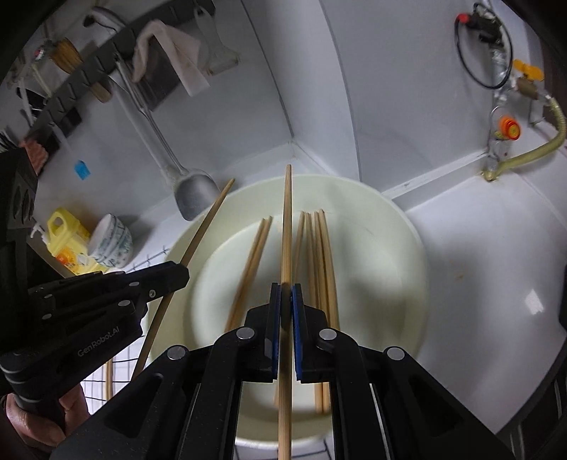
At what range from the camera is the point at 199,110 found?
347mm

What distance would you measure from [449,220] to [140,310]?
354 mm

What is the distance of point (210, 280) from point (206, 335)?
0.256 ft

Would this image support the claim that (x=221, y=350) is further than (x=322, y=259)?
No

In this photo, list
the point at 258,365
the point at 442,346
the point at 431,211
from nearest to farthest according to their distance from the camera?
the point at 258,365
the point at 442,346
the point at 431,211

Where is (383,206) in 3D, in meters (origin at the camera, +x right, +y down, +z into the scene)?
(0.102, -0.036, 0.206)

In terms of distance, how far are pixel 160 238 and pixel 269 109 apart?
0.366 m

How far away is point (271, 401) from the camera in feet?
0.529

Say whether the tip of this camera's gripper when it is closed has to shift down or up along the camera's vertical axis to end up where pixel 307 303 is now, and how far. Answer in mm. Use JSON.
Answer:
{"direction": "down", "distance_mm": 27}

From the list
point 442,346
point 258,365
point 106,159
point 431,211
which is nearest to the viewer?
point 258,365

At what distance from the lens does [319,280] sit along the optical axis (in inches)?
8.97

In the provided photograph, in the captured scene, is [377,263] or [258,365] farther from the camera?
[377,263]

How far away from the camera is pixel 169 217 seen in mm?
475

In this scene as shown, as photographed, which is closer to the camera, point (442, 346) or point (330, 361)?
point (330, 361)

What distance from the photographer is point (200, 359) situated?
67 millimetres

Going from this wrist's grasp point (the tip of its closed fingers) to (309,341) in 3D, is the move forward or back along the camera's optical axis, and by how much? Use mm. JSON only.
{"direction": "back", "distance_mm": 53}

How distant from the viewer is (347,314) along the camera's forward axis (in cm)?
19.7

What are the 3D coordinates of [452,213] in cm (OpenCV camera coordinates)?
(24.8, -4.2, 25.1)

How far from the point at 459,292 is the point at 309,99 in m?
0.312

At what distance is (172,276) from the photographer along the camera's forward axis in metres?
0.138

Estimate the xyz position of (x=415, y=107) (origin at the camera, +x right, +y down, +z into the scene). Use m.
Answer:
(0.151, -0.155, 0.183)

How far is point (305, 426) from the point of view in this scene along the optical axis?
12.8cm

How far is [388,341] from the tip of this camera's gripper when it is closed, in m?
0.114

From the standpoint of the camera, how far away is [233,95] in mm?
347

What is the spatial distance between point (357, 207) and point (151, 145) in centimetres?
40.5

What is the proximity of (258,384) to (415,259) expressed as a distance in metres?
0.184

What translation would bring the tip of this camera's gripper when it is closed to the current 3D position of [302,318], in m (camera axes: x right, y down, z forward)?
(0.007, -0.003, -0.040)
